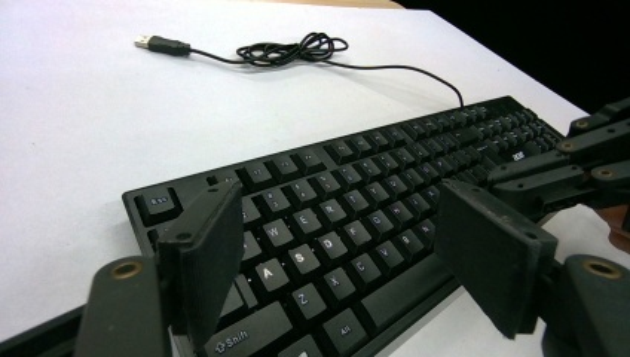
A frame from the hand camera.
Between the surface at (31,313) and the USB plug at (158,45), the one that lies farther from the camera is the USB plug at (158,45).
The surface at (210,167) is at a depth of eight inches.
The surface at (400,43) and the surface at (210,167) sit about fourteen inches from each other.
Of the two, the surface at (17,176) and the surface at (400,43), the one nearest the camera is the surface at (17,176).
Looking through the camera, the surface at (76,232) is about six inches away.
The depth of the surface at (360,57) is sixteen inches.
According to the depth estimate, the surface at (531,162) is seven inches from the camera.
